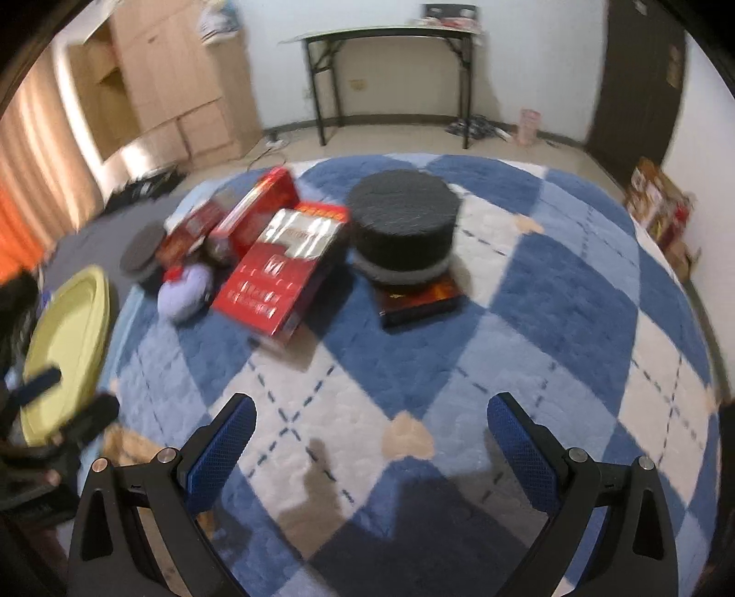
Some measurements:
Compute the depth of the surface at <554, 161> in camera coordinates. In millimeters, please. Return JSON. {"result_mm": 1279}
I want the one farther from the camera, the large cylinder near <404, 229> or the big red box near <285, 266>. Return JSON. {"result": "big red box"}
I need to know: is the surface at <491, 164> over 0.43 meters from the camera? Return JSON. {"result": false}
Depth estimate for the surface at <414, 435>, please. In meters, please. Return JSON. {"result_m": 0.154}
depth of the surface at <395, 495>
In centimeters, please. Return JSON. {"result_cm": 13.7}
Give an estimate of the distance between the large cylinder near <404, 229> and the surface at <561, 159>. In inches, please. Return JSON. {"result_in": 75.1}
